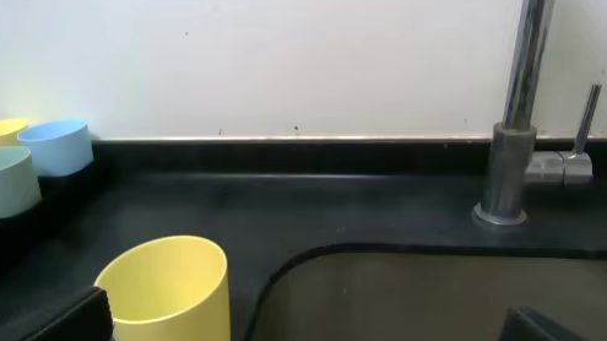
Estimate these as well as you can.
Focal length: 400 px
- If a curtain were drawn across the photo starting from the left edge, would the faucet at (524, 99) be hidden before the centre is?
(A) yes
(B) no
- (B)
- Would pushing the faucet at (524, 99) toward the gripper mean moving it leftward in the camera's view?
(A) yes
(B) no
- (A)
